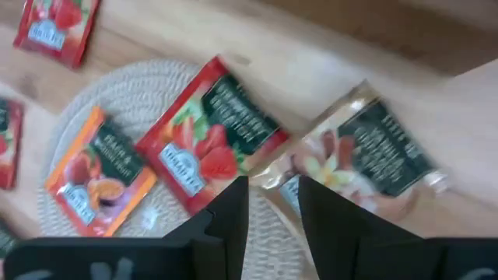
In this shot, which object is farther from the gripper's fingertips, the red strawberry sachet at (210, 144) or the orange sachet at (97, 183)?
orange sachet

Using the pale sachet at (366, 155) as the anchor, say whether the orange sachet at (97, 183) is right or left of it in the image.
left

